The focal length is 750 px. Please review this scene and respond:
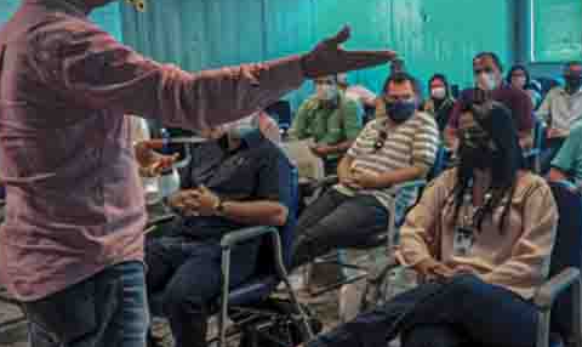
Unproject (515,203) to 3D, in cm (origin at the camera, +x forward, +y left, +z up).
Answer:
(226, -69, -9)

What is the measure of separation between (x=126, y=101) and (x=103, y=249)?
0.32m

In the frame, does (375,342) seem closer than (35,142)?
No

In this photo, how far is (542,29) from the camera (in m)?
12.2

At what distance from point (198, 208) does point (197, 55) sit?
487 cm

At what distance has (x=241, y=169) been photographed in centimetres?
291

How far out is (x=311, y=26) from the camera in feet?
28.8

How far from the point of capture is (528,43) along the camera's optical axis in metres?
12.5

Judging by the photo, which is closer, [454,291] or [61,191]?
[61,191]

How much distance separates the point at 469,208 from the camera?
238 cm

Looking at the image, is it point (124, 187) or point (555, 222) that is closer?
point (124, 187)

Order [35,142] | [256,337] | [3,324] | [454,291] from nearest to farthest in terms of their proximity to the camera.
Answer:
[35,142]
[454,291]
[256,337]
[3,324]

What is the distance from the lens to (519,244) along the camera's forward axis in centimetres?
219

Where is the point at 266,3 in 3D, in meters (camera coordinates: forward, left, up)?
(8.18, 0.26, 1.84)

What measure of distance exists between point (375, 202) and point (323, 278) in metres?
0.63

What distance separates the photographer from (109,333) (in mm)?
1410

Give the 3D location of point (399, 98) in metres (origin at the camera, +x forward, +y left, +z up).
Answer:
(4.14, -0.60, 0.41)

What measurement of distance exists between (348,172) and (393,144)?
0.29 metres

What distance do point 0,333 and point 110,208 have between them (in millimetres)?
2714

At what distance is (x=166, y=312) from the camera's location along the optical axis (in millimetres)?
2665

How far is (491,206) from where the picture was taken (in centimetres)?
229

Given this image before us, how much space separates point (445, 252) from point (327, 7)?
6966 mm

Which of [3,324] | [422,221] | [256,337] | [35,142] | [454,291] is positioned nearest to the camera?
[35,142]
